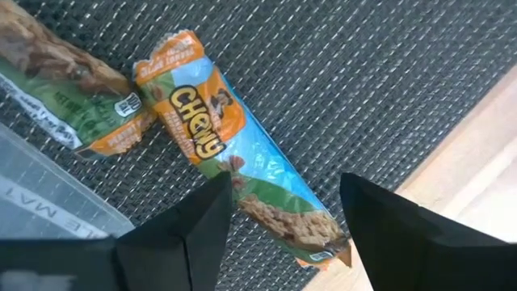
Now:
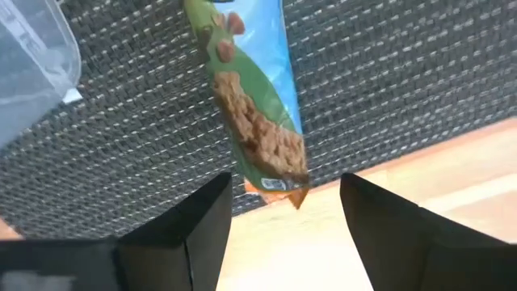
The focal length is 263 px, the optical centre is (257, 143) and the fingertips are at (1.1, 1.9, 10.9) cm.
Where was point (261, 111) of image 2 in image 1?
[283, 210]
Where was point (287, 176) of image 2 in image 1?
[328, 246]
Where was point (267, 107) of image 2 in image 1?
[286, 204]
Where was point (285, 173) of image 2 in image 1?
[325, 244]
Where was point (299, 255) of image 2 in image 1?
out of view
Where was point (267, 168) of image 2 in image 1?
[310, 247]
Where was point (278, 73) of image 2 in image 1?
[279, 175]
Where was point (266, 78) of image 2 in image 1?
[273, 184]
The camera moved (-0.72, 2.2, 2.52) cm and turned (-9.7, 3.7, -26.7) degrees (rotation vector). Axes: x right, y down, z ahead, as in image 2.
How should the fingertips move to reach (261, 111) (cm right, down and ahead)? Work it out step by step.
Match in image 1: (283, 210)
Lens distortion: small
Corrected for the turn = (283, 210) rotated by (9.7, -3.7, 26.7) degrees = (244, 166)
Parallax in y = 166 - 111 = 55 px
Pixels from centre = 166 - 143 = 23 px
Depth = (focal length × move down - pixels from centre × move ahead) / parallax = (263 × 2.2 - 23 × 2.52) / 55 = (578.6 - 57.96) / 55 = 520.64 / 55 = 9.5 cm
Right of the camera = (x - centre x) × depth / focal length = (261 - 257) × 9.5 / 263 = 0.1 cm
Down from the camera = (y - centre y) × depth / focal length = (111 - 143) × 9.5 / 263 = -1.2 cm
From the fingertips = (right, down, depth) - fingertips = (0.1, -1.2, 9.5) - (1.1, 1.9, 10.9) = (-1.0, -3.1, -1.4) cm
Between the fingers? no
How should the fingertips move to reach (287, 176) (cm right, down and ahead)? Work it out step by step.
Match in image 1: (328, 246)
Lens distortion: small
Corrected for the turn = (328, 246) rotated by (9.7, -3.7, 26.7) degrees = (267, 214)
Parallax in y = 214 - 176 = 38 px
Pixels from centre = 214 - 143 = 71 px
Depth = (focal length × move down - pixels from centre × move ahead) / parallax = (263 × 2.2 - 71 × 2.52) / 38 = (578.6 - 178.92) / 38 = 399.68 / 38 = 10.5 cm
Right of the camera = (x - centre x) × depth / focal length = (287 - 257) × 10.5 / 263 = 1.2 cm
Down from the camera = (y - centre y) × depth / focal length = (176 - 143) × 10.5 / 263 = 1.3 cm
From the fingertips = (right, down, depth) - fingertips = (1.2, 1.3, 10.5) - (1.1, 1.9, 10.9) = (0.1, -0.6, -0.4) cm
Between the fingers? yes
